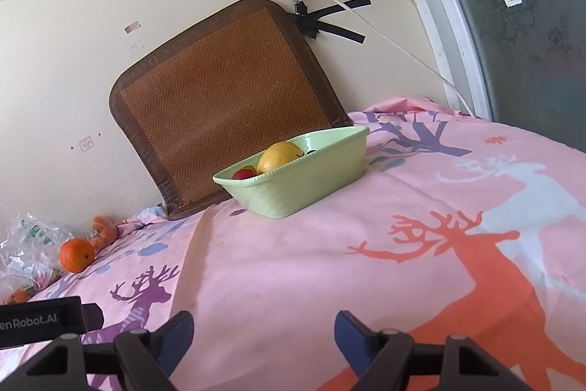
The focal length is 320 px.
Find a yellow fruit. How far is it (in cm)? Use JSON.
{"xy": [282, 153], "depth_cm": 35.4}
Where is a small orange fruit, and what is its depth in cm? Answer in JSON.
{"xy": [76, 255], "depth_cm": 47.6}
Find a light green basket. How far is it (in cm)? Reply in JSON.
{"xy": [278, 192], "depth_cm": 31.0}
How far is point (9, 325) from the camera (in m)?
0.11
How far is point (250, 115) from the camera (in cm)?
54.2
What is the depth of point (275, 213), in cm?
33.0
